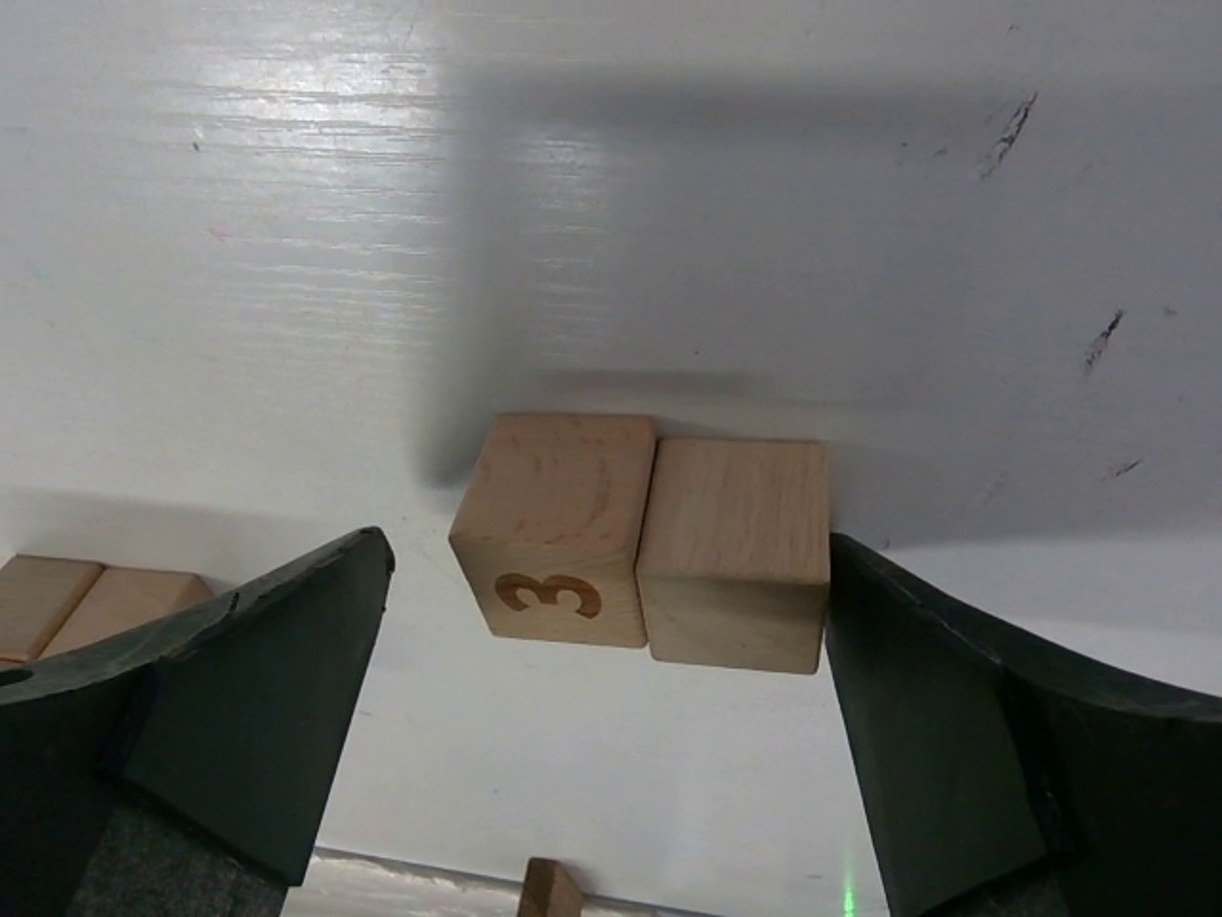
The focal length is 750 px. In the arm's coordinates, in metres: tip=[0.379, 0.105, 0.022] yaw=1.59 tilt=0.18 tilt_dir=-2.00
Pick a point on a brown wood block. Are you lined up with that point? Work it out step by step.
Brown wood block: pixel (548, 889)
Where the gripper would land: (599, 548)
Offset right in the picture: about -0.033 m
Offset up in the picture: about -0.268 m
Picture right, in the arm's axes = (cos(yaw), sin(yaw)) = (cos(1.59), sin(1.59)) = (-0.019, 1.000)
Picture up, in the arm's axes = (-sin(yaw), cos(yaw)) = (-1.000, -0.019)
Move = offset right * picture right + offset up * picture up = -0.033 * (-0.019, 1.000) + (-0.268) * (-1.000, -0.019) = (0.269, -0.028) m
Goal = tip + move = (0.379, 0.105) + (0.269, -0.028) = (0.648, 0.077) m
Length of the move = sqrt(0.269^2 + (-0.028)^2) = 0.270 m
Lined up (within 0.02 m)? 0.270 >= 0.02, so no
